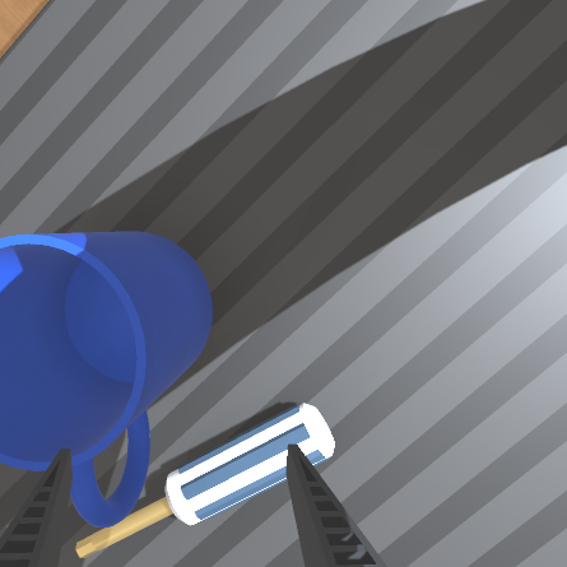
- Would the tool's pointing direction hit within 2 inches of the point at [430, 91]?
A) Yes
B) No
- B
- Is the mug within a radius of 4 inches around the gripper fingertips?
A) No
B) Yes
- A
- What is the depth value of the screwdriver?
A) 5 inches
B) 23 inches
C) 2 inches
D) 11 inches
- D
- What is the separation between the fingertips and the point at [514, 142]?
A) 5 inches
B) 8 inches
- B
